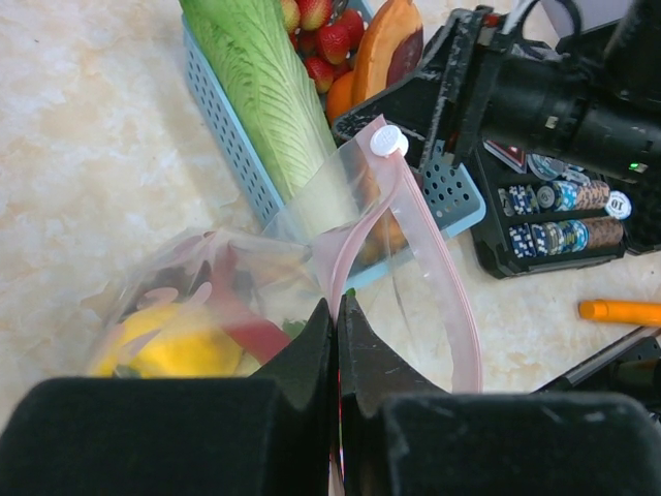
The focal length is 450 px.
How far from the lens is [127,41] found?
46.4 cm

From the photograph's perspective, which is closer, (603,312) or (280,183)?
(280,183)

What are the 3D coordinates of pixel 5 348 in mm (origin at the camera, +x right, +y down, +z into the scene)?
(-253, 78, 348)

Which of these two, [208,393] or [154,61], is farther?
[154,61]

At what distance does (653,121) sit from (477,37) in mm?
112

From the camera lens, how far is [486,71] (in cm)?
25.9

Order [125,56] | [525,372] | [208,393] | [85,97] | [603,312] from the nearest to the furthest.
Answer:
[208,393]
[85,97]
[125,56]
[525,372]
[603,312]

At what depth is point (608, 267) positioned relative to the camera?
2.066 feet

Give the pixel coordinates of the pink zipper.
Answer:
(433,253)

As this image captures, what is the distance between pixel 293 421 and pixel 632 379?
2.047 ft

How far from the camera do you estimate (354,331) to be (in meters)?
0.110

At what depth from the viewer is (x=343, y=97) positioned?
459 mm

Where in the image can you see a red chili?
(245, 330)

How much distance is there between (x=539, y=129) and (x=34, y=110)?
0.427 m

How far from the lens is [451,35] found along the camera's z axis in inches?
10.08

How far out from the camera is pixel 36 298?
0.366 m

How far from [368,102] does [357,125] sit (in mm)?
17

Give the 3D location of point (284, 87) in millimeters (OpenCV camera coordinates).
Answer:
(-38, -134, 372)

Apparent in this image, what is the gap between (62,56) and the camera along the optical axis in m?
0.434
